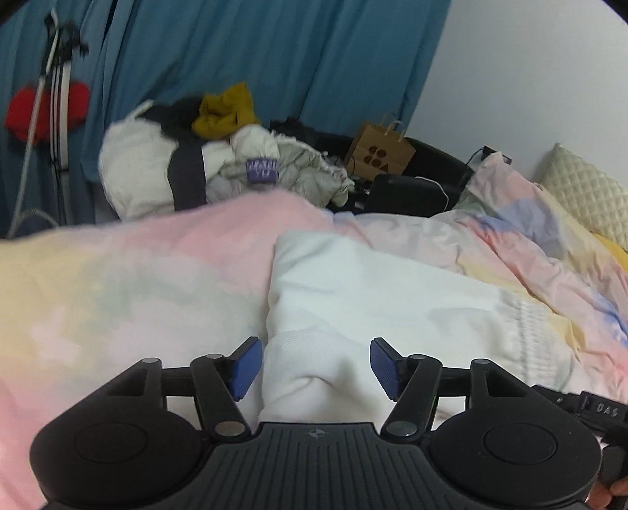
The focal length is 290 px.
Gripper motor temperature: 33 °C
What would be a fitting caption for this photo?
Gripper over a white garment on a bed
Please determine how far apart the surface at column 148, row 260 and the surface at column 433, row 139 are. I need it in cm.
About 171.9 centimeters, straight-line.
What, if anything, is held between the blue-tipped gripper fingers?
The fingers are open, and nothing is clearly held between them.
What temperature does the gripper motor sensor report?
33 °C
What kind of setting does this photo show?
It shows a bedroom with a bed in front of a curtain.
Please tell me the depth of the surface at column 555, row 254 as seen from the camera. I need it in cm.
About 76.6 centimeters.
